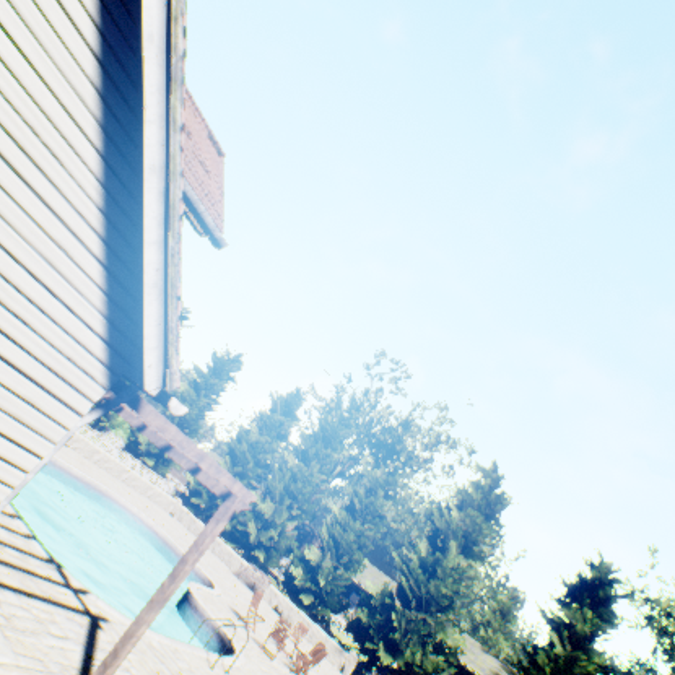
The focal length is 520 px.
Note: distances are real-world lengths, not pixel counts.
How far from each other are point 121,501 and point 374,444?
32962 mm

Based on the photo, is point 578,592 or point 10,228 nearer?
point 10,228

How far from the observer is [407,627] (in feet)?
90.7

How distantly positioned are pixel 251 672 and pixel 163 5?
49.1ft

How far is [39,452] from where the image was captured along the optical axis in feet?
16.3

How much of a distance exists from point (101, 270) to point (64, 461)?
2038 cm

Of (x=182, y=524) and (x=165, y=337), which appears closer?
(x=165, y=337)

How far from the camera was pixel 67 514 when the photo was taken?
74.7 ft

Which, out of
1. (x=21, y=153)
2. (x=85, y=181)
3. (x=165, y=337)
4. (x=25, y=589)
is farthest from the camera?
(x=25, y=589)

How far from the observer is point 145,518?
2480cm

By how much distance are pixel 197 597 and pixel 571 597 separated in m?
19.0

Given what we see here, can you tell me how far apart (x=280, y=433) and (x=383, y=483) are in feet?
32.6

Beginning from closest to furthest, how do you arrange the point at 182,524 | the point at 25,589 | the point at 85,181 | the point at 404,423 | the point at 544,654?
the point at 85,181 → the point at 25,589 → the point at 544,654 → the point at 182,524 → the point at 404,423

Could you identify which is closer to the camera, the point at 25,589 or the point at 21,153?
the point at 21,153

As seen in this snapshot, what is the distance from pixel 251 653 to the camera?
51.8 ft

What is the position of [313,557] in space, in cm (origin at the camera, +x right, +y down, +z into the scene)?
(-145, 1271, 3098)

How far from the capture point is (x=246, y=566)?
29518 mm

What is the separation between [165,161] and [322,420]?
32.1 meters

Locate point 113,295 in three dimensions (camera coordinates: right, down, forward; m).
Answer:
(-2.17, -0.42, 5.00)

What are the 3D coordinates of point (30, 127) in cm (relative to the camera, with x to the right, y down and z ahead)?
(-243, -166, 402)

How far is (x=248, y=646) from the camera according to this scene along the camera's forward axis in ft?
53.2

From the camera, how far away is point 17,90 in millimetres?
3870

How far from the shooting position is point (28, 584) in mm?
8713
